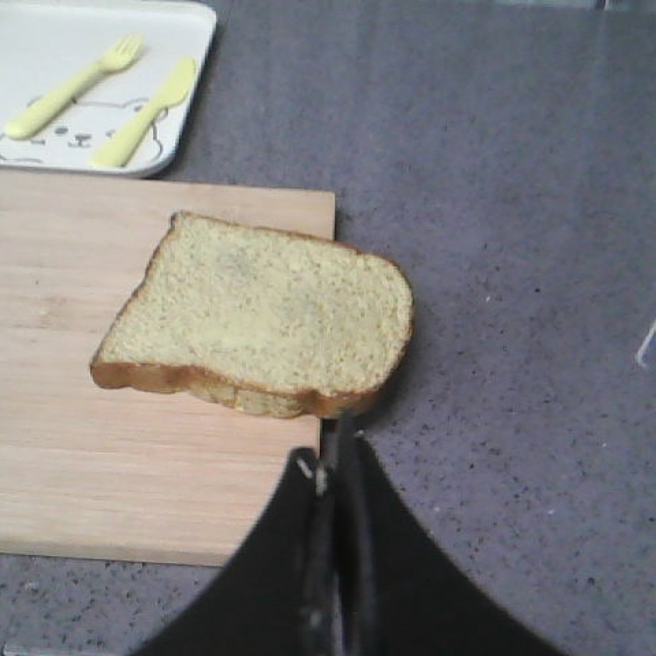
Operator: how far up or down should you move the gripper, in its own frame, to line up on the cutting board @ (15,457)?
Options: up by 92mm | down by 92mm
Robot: down by 92mm
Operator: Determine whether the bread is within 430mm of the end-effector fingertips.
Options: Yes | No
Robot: Yes
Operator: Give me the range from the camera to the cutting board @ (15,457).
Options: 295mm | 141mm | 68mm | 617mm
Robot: 295mm
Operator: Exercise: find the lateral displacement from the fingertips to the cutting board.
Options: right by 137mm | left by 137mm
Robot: left by 137mm
